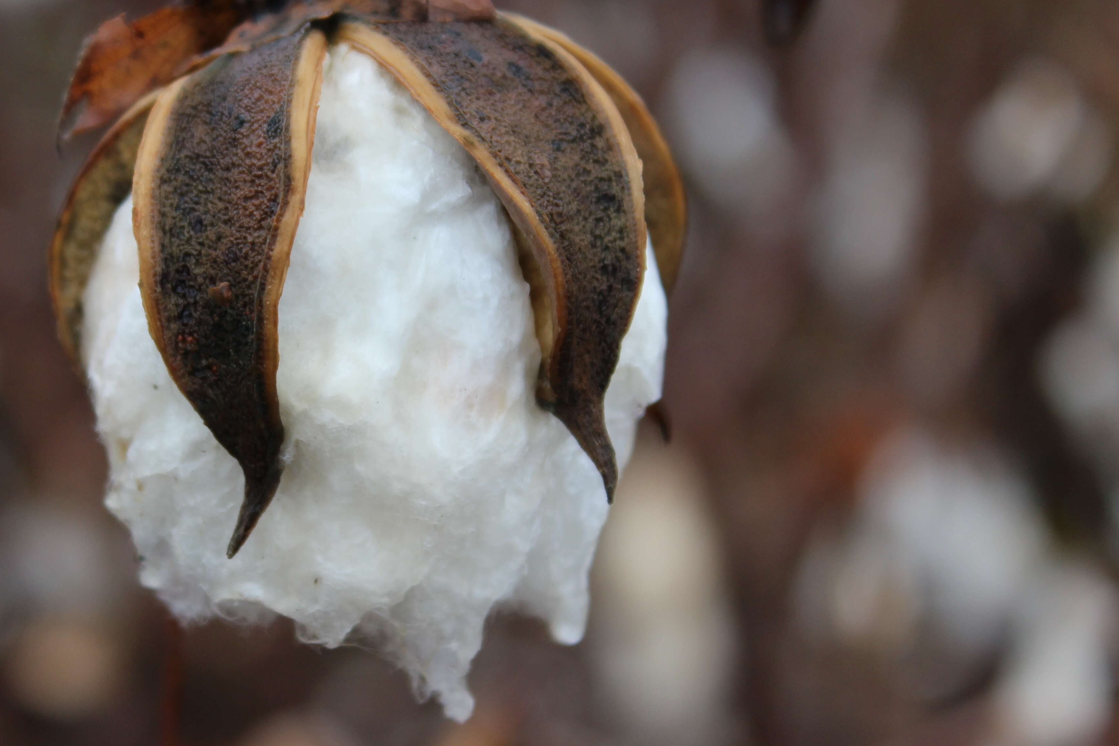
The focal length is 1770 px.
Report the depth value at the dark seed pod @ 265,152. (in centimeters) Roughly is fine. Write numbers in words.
thirteen centimetres
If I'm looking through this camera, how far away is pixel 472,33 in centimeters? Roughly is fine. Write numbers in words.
fourteen centimetres
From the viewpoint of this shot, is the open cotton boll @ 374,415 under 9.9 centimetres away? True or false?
false
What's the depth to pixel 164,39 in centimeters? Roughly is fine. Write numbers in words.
fourteen centimetres
